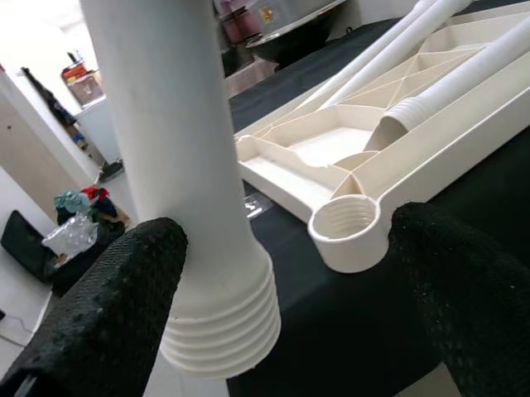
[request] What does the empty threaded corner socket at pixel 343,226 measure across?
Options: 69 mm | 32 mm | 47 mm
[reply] 47 mm
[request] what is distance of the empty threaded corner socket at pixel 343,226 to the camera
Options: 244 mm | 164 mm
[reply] 244 mm
